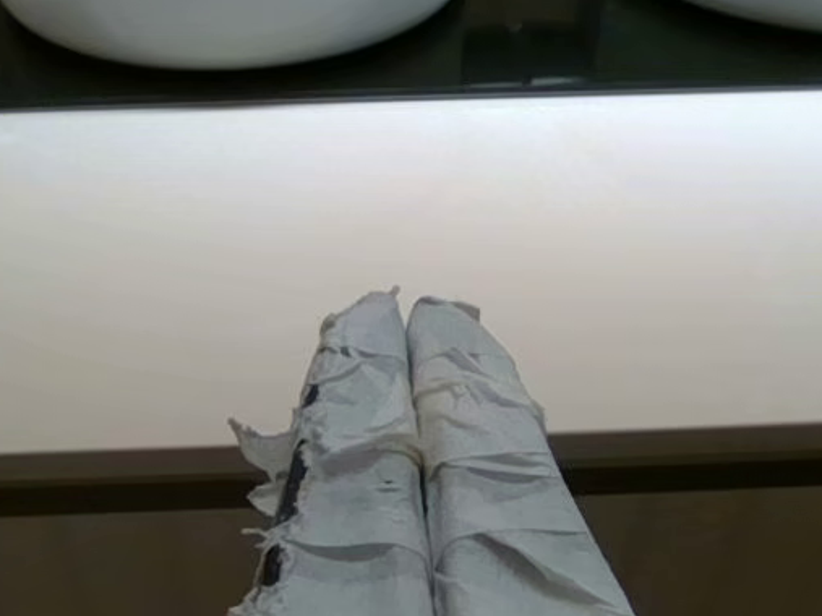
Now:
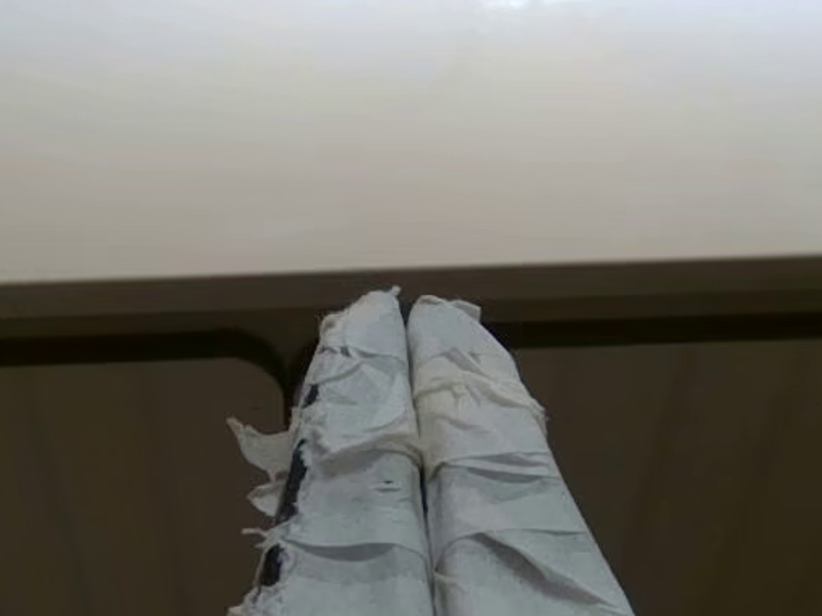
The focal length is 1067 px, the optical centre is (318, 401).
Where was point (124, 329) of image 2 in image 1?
[151, 482]
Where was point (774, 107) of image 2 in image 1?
[729, 266]
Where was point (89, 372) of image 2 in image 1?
[121, 519]
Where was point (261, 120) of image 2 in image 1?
[271, 278]
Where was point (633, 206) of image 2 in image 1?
[599, 372]
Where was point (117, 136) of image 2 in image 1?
[142, 294]
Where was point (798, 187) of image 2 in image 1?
[746, 352]
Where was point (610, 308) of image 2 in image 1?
[579, 464]
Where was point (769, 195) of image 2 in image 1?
[720, 360]
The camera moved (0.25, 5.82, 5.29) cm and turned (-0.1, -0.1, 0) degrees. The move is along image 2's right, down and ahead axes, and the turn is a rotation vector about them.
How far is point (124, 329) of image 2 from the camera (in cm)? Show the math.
Match in image 1: (151, 482)
Lens distortion: small
With the camera's turn undone = (151, 482) rotated by (0.1, 0.1, 0) degrees = (153, 480)
Disparity in y = 480 - 329 = 151 px
Pixels from centre = 480 - 401 = 79 px
Depth = (focal length × move down - pixels from centre × move ahead) / disparity = (1067 × 5.82 - 79 × 5.29) / 151 = (6209.94 - 417.91) / 151 = 5792.03 / 151 = 38.4 cm
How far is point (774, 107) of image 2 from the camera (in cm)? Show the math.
Match in image 1: (729, 266)
Lens distortion: small
With the camera's turn undone = (729, 266) rotated by (0.1, 0.1, 0) degrees = (731, 264)
Disparity in y = 264 - 107 = 157 px
Pixels from centre = 264 - 401 = -137 px
Depth = (focal length × move down - pixels from centre × move ahead) / disparity = (1067 × 5.82 - (-137) × 5.29) / 157 = (6209.94 - (-724.73)) / 157 = 6934.67 / 157 = 44.2 cm
